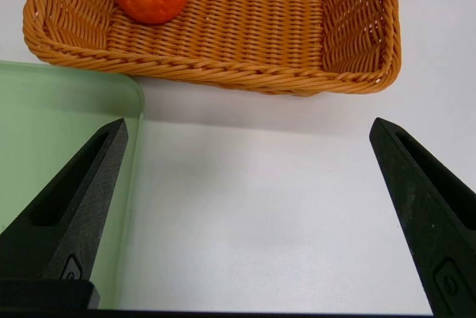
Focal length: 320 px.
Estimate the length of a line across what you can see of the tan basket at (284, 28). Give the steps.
Real size: about 29.5 cm
Opposite edges: (23, 29), (398, 29)
Size in pixels = 398 - 23 = 375 px
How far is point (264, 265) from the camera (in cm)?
28.8
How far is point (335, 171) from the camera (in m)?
0.32
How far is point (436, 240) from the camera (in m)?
0.08
